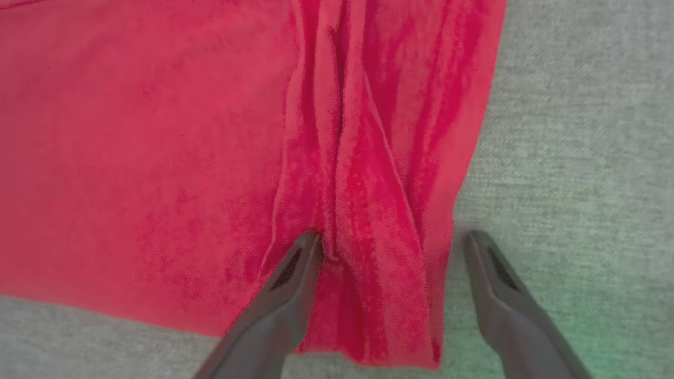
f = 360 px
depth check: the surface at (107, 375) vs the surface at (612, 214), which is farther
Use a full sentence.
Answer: Of the surface at (107, 375) and the surface at (612, 214), the one sitting further away is the surface at (107, 375).
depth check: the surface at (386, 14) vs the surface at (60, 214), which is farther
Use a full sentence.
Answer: Of the surface at (386, 14) and the surface at (60, 214), the one sitting further away is the surface at (60, 214).
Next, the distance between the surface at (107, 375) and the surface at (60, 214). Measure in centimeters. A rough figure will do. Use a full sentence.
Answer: Between the surface at (107, 375) and the surface at (60, 214), the distance is 5 centimetres.
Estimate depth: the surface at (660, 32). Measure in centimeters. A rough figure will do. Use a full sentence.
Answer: The photo places the surface at (660, 32) at a depth of 8 centimetres.
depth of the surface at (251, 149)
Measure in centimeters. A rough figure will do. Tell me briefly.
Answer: The depth of the surface at (251, 149) is 11 centimetres.
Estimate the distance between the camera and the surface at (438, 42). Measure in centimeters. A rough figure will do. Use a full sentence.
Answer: The estimated depth of the surface at (438, 42) from the camera is 9 centimetres.
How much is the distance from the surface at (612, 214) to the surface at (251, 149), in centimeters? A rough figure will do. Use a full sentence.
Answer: The real-world distance between the surface at (612, 214) and the surface at (251, 149) is approximately 10 centimetres.
